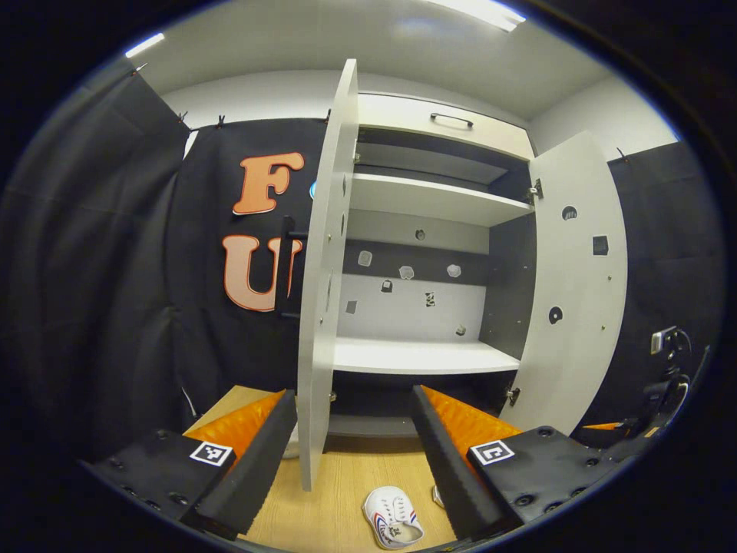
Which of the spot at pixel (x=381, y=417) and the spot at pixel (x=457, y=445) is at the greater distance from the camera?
spot at pixel (x=381, y=417)
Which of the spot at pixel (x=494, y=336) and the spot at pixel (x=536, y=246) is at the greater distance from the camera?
spot at pixel (x=494, y=336)
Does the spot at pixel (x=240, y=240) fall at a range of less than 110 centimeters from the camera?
yes
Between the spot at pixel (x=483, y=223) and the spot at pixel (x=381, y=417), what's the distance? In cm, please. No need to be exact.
73
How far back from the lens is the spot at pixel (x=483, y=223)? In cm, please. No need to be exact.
74
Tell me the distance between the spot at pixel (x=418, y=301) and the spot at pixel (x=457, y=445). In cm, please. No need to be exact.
69
